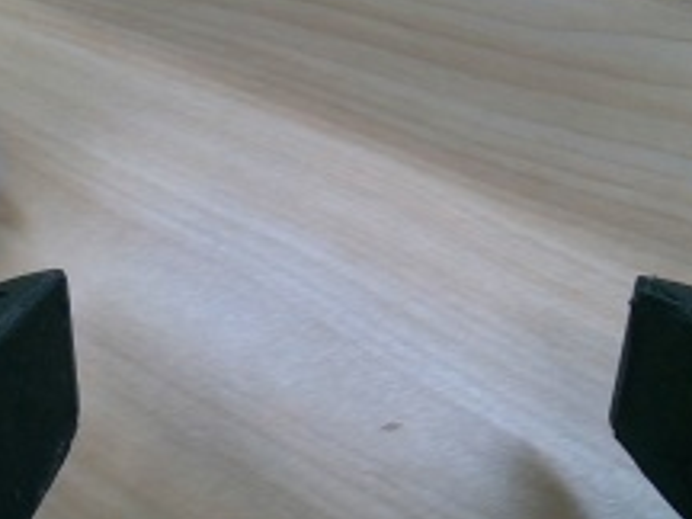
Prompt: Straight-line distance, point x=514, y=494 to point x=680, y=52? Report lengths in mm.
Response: 120 millimetres

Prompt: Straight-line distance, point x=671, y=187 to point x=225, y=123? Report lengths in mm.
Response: 96 millimetres

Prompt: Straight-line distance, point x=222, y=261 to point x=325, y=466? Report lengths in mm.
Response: 45 millimetres

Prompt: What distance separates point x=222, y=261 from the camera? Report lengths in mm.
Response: 135 millimetres

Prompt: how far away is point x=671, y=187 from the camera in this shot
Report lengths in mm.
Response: 151 millimetres

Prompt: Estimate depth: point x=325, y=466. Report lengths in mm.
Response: 113 millimetres

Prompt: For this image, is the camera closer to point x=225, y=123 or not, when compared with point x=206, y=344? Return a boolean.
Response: False

